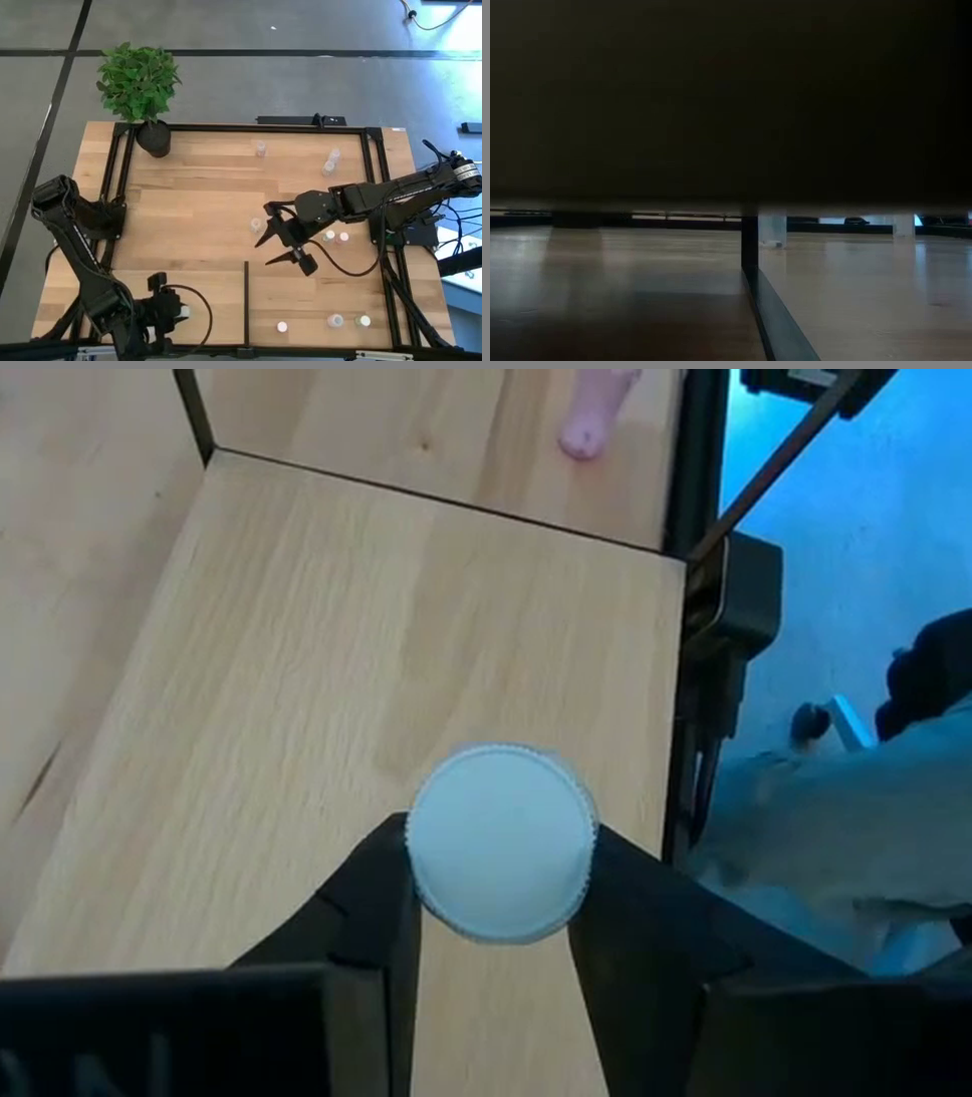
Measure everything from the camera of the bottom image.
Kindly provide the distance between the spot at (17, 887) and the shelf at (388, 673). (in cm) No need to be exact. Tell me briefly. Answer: Best guess: 16 cm.
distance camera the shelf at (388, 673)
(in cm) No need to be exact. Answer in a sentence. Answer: It's about 24 cm away.
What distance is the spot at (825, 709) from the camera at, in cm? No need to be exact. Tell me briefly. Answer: Estimated at 125 cm.
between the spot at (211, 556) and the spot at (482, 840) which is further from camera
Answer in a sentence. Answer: The more distant is the spot at (211, 556).
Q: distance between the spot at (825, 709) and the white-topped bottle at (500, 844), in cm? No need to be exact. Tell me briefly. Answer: Estimated: 131 cm.
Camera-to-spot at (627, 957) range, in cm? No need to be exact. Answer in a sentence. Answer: It's about 8 cm away.
